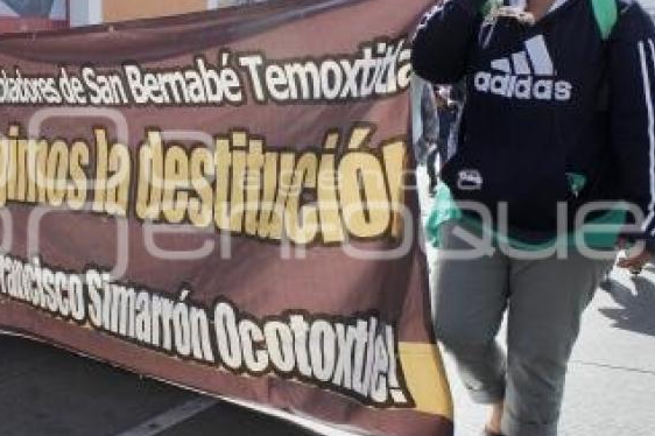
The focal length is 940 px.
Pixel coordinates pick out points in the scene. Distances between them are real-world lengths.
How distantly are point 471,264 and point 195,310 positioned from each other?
48.9 inches

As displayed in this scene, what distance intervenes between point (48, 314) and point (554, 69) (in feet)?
8.89

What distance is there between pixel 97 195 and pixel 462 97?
1.89m

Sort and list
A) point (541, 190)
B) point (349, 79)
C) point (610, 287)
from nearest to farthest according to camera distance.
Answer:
point (541, 190)
point (349, 79)
point (610, 287)

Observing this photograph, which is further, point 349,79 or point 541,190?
point 349,79

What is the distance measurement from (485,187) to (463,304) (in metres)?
0.39

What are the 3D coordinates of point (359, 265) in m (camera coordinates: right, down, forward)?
(0.11, 0.16, 3.22)

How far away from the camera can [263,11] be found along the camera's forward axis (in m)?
3.46

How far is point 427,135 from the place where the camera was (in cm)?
880

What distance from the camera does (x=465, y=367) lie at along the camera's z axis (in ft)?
10.2

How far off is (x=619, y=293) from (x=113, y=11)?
10.7m

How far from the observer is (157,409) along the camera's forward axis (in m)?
3.86

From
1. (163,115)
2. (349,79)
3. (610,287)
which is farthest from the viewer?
(610,287)

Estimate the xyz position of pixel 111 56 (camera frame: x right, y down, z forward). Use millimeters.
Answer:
(-944, -705, 4049)

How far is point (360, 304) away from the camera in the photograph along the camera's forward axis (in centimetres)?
320

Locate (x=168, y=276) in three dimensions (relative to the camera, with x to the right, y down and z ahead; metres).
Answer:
(-0.65, 0.24, 3.80)

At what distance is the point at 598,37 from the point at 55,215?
2664mm

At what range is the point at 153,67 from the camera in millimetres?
3861

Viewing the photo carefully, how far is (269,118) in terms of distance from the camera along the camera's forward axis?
346cm

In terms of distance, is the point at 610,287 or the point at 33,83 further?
the point at 610,287

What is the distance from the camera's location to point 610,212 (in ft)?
9.24

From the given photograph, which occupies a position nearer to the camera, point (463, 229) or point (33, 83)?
point (463, 229)

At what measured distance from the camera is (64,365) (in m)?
4.38
